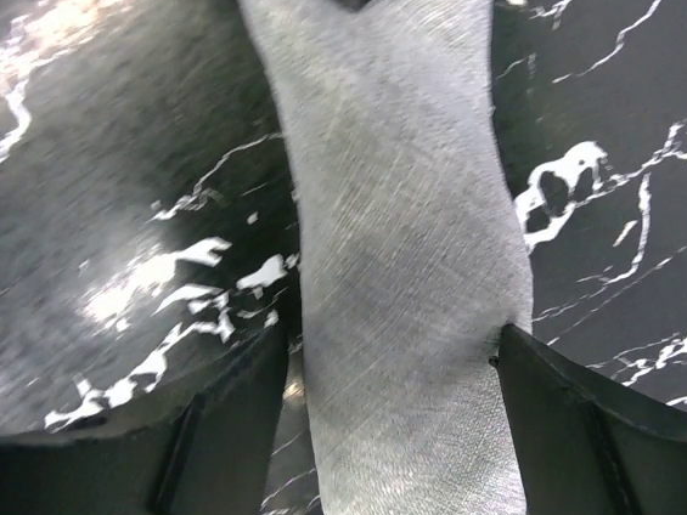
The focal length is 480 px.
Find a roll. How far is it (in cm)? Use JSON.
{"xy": [400, 293], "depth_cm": 12.7}
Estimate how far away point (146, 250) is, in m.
0.134
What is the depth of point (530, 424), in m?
0.112
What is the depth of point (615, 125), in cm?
16.0
